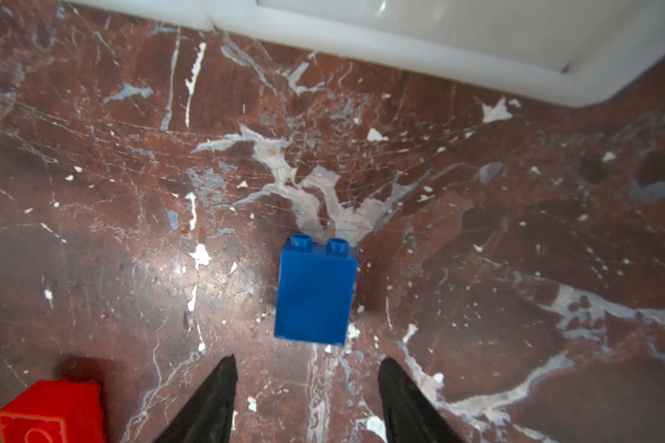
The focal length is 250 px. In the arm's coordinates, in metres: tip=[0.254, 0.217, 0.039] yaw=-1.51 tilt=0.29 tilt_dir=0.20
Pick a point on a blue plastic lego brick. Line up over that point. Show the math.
Blue plastic lego brick: at (314, 294)
Going straight down, the gripper lands at: (309, 341)
Offset right in the picture ≈ 0.001 m
Offset up in the picture ≈ 0.021 m
Picture right, in the arm's axes = (cos(yaw), sin(yaw)) = (cos(-1.51), sin(-1.51)) = (0.061, -0.998)
Picture up, in the arm's axes = (-sin(yaw), cos(yaw)) = (0.998, 0.061)
Move = offset right × picture right + offset up × picture up = 0.001 × (0.061, -0.998) + 0.021 × (0.998, 0.061) = (0.021, 0.000) m
Target = tip + move = (0.254, 0.217) + (0.021, 0.000) = (0.275, 0.217) m
Length of the move = √(0.021² + 0.000²) = 0.021 m
Lined up already (within 0.02 m)? 0.021 ≥ 0.02, so no
